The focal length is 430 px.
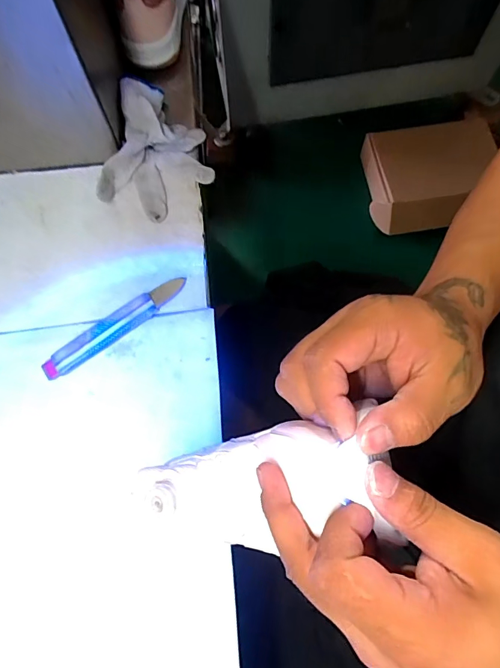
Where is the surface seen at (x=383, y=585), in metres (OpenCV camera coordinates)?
(0.057, 0.107, 0.181)

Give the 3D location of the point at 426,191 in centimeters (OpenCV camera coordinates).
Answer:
(51.1, -41.1, 122.9)

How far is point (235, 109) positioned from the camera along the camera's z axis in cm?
121.1

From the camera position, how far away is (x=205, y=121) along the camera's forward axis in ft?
4.22

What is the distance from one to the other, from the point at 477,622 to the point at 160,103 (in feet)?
1.85

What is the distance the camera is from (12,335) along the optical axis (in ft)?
1.46

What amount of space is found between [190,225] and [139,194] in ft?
0.23

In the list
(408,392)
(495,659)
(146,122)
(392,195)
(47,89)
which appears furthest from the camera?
(392,195)

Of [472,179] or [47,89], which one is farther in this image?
[472,179]

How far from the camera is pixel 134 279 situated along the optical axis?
1.497 ft

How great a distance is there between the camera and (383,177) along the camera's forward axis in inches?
46.74

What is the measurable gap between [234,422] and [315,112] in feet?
3.40

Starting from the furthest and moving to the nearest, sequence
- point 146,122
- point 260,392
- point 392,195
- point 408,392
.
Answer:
point 392,195 → point 260,392 → point 146,122 → point 408,392

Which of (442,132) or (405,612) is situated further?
(442,132)

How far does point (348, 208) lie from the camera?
4.796ft

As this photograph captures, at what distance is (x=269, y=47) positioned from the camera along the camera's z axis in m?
1.07

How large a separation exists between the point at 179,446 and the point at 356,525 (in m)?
0.24

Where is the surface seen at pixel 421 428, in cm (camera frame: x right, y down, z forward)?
(8.6, 4.7, 21.2)

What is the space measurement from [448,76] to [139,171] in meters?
1.22

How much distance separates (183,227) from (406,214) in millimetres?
958

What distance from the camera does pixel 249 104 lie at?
1198mm

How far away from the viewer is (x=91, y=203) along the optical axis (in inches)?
19.33

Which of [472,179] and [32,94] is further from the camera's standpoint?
[472,179]
